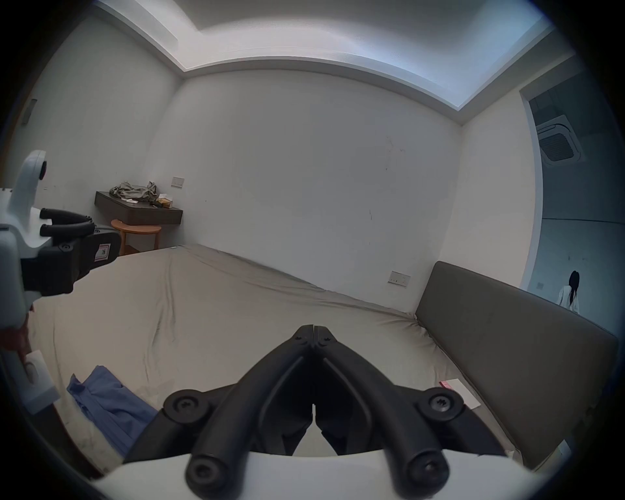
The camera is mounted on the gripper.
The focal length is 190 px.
- far object the spot at <407, 177> vs the spot at <208, 293>: The spot at <407, 177>
- range to the spot at <284, 175>: 1.35 m
- the spot at <431, 137> z distance from camera: 1.19 m
- the spot at <239, 121> range from camera: 1.32 m
- the spot at <412, 108> depth (from camera): 1.16 m
- the spot at <326, 217> camera range: 1.36 m
